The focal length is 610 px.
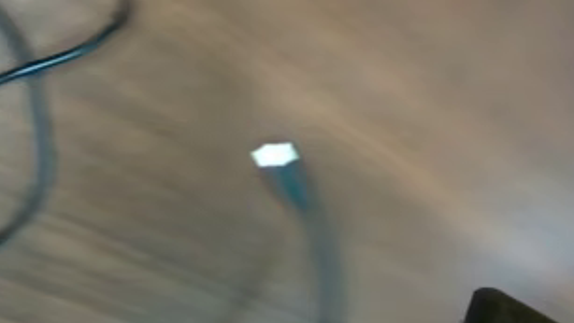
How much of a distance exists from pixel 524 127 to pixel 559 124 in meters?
0.020

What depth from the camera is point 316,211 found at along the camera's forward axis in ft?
0.827

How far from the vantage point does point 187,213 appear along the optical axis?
0.747ft

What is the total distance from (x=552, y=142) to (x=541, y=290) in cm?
7.4

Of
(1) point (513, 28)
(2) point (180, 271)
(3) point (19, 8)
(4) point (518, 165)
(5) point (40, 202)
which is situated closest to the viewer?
(3) point (19, 8)

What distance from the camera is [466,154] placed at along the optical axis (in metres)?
0.275

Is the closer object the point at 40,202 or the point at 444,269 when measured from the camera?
the point at 40,202

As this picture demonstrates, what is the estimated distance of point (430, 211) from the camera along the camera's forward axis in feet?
0.907

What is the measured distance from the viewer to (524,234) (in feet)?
0.994

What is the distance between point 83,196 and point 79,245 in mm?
18

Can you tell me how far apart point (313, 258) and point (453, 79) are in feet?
0.306

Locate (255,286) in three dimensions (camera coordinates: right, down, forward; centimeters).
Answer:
(-1.4, 5.0, 25.1)

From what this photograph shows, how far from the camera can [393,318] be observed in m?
0.286

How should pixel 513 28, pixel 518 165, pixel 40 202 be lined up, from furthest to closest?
pixel 518 165
pixel 513 28
pixel 40 202

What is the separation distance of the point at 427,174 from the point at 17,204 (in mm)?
165

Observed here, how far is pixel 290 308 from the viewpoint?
0.857 feet

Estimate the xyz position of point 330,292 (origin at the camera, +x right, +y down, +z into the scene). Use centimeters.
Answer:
(1.6, 5.4, 26.7)

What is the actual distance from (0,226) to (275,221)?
0.104 meters

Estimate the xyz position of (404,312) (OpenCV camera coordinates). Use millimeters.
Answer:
(50, 66, 288)

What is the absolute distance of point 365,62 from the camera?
0.240 metres

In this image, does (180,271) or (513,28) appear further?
(513,28)

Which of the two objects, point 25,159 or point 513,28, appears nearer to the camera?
point 25,159

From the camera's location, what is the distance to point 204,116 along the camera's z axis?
0.219 m
